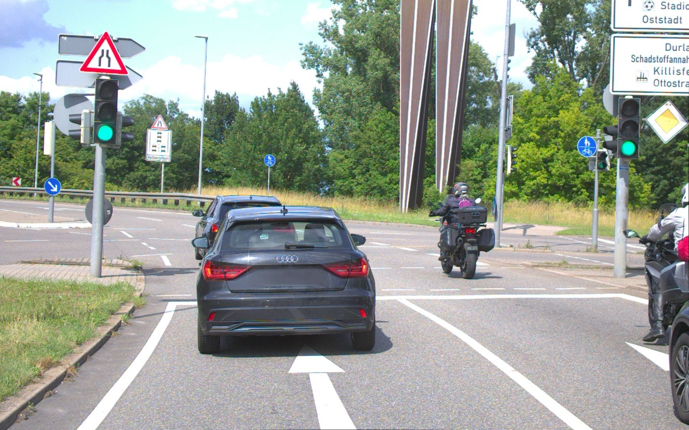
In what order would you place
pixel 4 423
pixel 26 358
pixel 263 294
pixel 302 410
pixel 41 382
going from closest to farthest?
pixel 4 423, pixel 302 410, pixel 41 382, pixel 26 358, pixel 263 294

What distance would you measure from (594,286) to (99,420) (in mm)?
12932

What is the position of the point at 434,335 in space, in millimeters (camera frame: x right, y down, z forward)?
(988, 1342, 13227)

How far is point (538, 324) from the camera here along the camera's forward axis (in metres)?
14.4

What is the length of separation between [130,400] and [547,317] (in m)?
7.25

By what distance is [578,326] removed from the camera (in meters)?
14.3

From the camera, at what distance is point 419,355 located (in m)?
11.7

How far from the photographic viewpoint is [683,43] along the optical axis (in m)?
22.4

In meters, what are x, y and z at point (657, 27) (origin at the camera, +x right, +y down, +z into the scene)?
(5.77, -3.34, 22.51)

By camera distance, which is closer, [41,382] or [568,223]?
[41,382]

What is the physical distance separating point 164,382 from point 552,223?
4612 centimetres

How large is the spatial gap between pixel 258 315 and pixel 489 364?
213 centimetres

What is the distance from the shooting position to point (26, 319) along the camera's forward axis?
13369 millimetres

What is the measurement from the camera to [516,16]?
34166 mm

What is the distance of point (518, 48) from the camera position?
3417 centimetres

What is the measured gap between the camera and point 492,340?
1284cm

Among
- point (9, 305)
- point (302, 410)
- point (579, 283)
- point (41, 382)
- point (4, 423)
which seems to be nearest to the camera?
point (4, 423)

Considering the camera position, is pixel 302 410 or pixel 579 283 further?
pixel 579 283

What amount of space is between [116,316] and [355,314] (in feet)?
13.3

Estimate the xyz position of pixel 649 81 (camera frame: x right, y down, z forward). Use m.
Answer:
(5.62, -2.35, 22.48)

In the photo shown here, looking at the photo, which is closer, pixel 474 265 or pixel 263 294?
pixel 263 294

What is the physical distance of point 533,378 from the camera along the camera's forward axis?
10364mm

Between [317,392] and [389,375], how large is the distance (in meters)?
1.15
